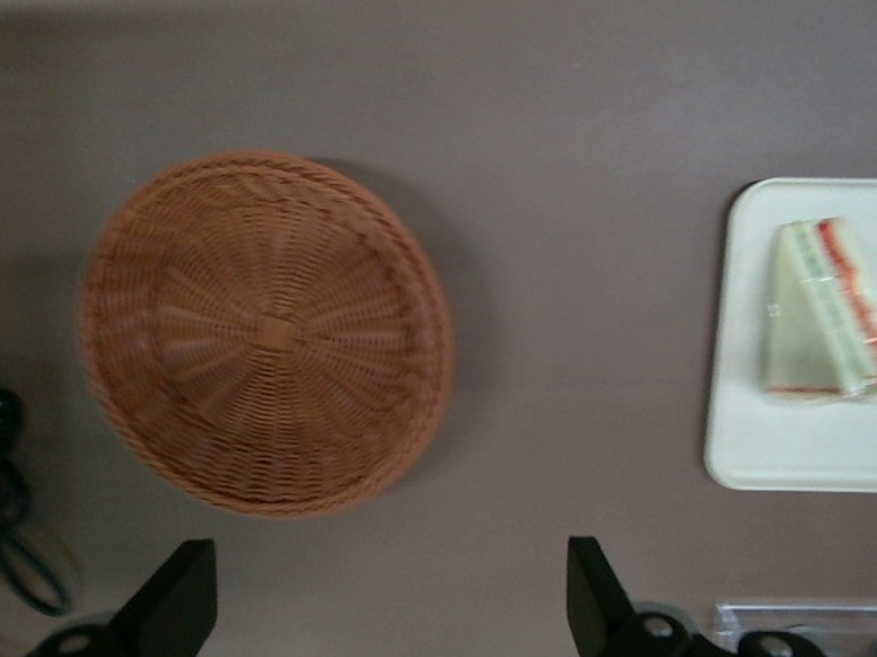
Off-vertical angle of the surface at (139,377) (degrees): 36°
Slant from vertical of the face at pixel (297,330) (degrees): 87°
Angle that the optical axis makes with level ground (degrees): 74°
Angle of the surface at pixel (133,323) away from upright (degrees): 33°
